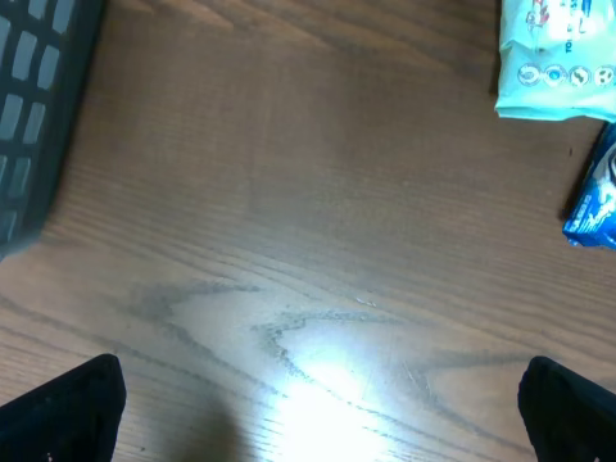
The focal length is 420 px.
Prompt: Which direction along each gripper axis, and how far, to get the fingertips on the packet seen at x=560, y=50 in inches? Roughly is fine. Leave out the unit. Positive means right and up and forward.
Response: [6, 2, 8]

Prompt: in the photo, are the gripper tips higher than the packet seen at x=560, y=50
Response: no

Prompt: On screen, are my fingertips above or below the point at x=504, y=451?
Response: above

